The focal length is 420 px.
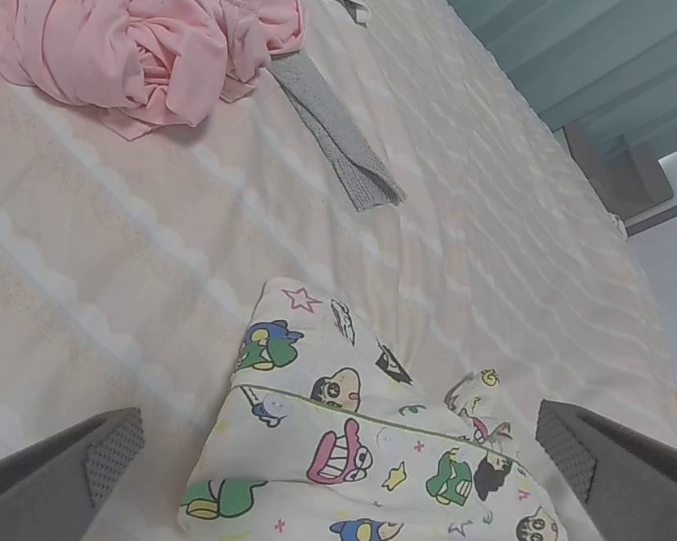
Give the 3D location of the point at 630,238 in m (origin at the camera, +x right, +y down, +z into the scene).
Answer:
(1.084, -0.089, 1.366)

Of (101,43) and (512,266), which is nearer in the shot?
(101,43)

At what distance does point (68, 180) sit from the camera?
0.24m

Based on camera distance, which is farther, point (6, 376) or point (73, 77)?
point (73, 77)

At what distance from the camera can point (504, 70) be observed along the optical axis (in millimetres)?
1376

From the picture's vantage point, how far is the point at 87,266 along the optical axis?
23.7 cm

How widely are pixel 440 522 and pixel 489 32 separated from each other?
1.50 meters

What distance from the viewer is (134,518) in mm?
210

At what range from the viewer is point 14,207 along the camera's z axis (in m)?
0.21

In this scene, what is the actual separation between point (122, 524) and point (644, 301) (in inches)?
43.51

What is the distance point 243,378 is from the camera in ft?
0.81

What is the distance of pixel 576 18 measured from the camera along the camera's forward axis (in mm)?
1145

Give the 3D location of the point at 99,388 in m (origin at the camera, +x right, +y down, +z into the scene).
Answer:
(-0.137, 0.071, 0.222)

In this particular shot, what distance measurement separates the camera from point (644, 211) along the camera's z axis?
139.7 cm

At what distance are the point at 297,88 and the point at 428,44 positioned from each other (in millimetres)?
483

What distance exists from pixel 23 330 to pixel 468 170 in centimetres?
62.3

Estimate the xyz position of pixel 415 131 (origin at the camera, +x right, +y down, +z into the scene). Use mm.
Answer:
(112, -200, 580)

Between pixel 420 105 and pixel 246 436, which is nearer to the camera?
pixel 246 436

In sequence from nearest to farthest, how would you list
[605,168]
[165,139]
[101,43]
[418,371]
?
[101,43], [165,139], [418,371], [605,168]

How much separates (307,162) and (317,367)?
0.691 ft

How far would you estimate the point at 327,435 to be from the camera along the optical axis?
0.805 ft

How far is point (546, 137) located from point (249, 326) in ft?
3.78

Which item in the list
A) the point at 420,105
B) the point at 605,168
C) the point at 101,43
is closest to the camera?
the point at 101,43
